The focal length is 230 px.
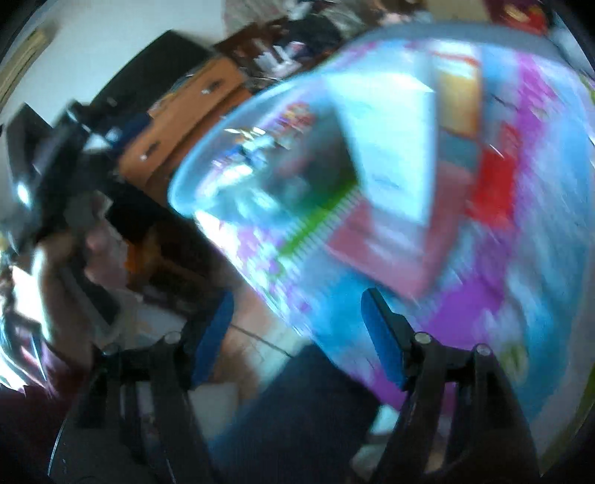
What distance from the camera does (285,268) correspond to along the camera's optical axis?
28.3 cm

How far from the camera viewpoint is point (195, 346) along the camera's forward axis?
2.67 inches

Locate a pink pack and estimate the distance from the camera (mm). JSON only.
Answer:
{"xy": [386, 242], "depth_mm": 213}

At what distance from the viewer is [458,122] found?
238mm

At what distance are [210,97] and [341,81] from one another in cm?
109.4

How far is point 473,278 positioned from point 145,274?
997mm

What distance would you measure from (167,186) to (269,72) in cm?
103.9

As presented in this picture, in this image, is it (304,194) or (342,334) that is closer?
(342,334)

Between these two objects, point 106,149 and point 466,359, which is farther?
point 106,149

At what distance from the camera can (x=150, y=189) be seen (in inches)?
37.60

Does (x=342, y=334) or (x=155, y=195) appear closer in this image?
(x=342, y=334)

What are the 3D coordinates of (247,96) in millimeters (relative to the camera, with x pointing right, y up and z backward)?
(-252, 763, -1066)

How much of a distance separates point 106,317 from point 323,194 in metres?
0.269

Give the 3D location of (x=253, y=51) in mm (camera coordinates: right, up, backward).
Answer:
(-306, 1388, -1289)

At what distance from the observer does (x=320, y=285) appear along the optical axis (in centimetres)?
24.3

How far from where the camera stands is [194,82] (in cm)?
83.2

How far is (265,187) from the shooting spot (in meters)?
0.230

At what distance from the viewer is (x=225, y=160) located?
1.119ft

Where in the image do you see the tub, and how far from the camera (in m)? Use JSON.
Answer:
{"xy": [208, 156], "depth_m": 0.411}
